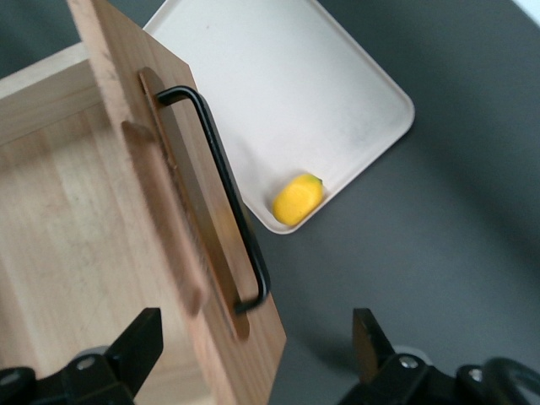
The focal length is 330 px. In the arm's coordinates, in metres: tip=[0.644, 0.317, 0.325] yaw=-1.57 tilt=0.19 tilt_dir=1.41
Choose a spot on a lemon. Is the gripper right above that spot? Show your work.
Lemon: at (300, 196)
Where the gripper would land: (309, 216)
Offset right in the picture ~ -0.009 m
Offset up in the picture ~ 0.034 m
Picture right, in the arm's axes = (cos(yaw), sin(yaw)) = (cos(-1.57), sin(-1.57)) = (0.001, -1.000)
Picture up, in the arm's axes = (-sin(yaw), cos(yaw)) = (1.000, 0.001)
Move = offset right * picture right + offset up * picture up = -0.009 * (0.001, -1.000) + 0.034 * (1.000, 0.001) = (0.034, 0.009) m
Goal = tip + move = (0.644, 0.317) + (0.034, 0.009) = (0.678, 0.326) m
Distance to move = sqrt(0.034**2 + 0.009**2) = 0.035 m
Lined up (within 0.02 m)? 0.035 >= 0.02, so no
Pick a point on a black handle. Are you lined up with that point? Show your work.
Black handle: at (177, 93)
Where the gripper would land: (309, 216)
Offset right in the picture ~ -0.062 m
Offset up in the picture ~ 0.120 m
Picture right, in the arm's axes = (cos(yaw), sin(yaw)) = (cos(-1.57), sin(-1.57)) = (0.001, -1.000)
Picture up, in the arm's axes = (-sin(yaw), cos(yaw)) = (1.000, 0.001)
Move = offset right * picture right + offset up * picture up = -0.062 * (0.001, -1.000) + 0.120 * (1.000, 0.001) = (0.120, 0.062) m
Goal = tip + move = (0.644, 0.317) + (0.120, 0.062) = (0.764, 0.379) m
Distance to move = sqrt(0.120**2 + 0.062**2) = 0.135 m
Lined up (within 0.02 m)? 0.135 >= 0.02, so no
